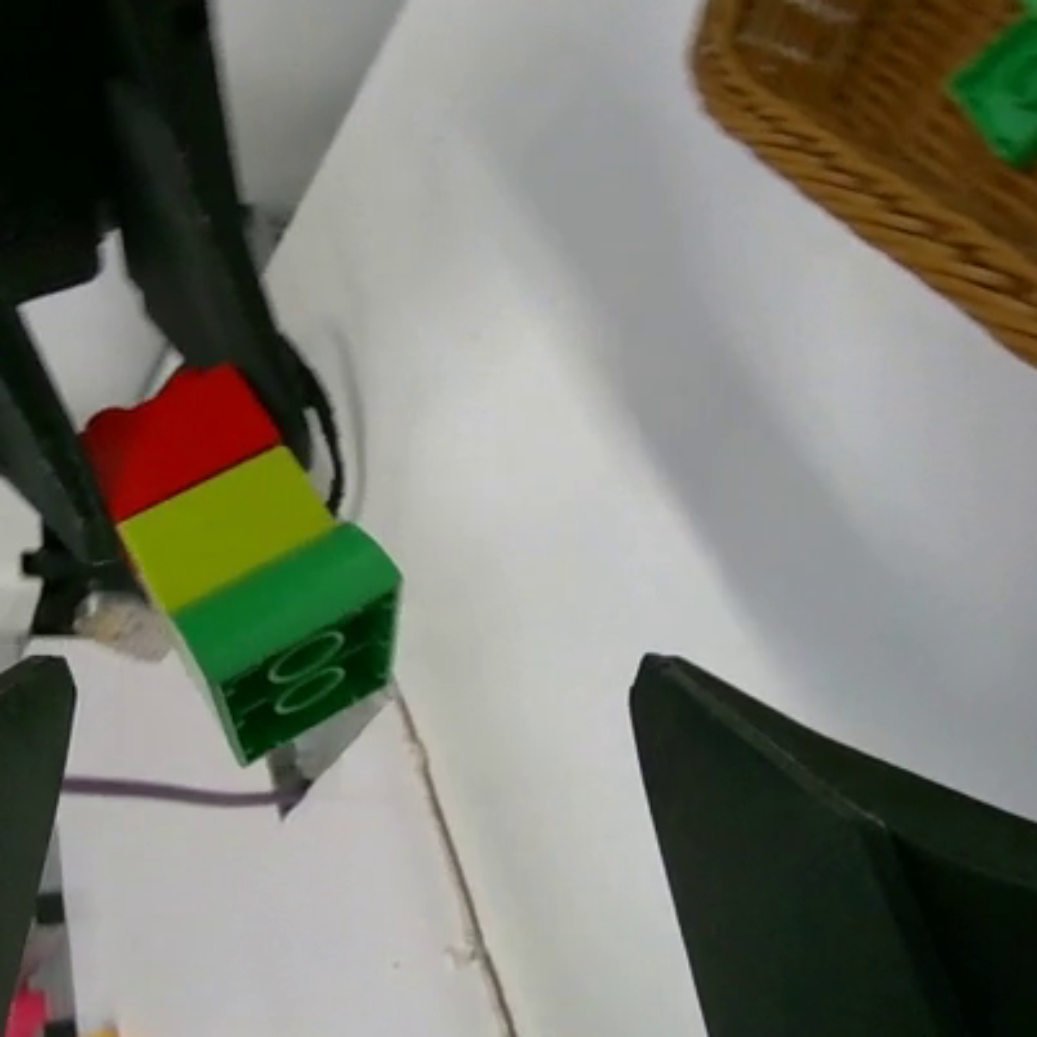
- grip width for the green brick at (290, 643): 1.2 inches
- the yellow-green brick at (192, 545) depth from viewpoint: 6.5 inches
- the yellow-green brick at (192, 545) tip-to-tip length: 1.3 inches
